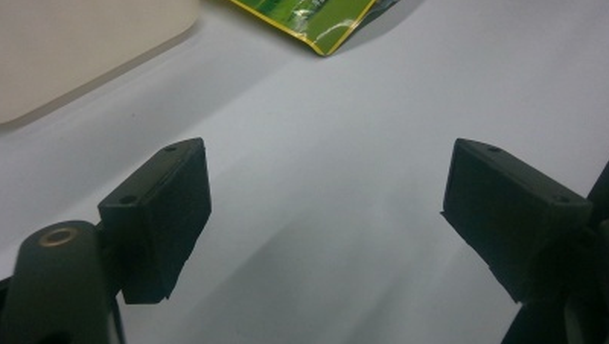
Find how much deeper pixel (x=142, y=154) is than pixel (x=232, y=286) in this image. 3.1 cm
Find how much deeper pixel (x=503, y=9) is than pixel (x=189, y=125) in this image. 5.6 cm
Find how much deeper the pouch at (x=312, y=14) is than pixel (x=452, y=184) in this image. 8.2 cm
Looking at this photo, what's the depth of pixel (x=338, y=285)? 11.4 cm
